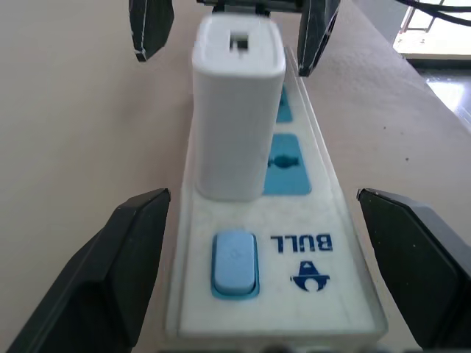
(1) Could you tell me the width of the light-blue rocker switch near column 234, row 263?
Solution: 0.013 metres
(2) How long is it, the light-blue rocker switch near column 234, row 263?
Solution: 0.020 metres
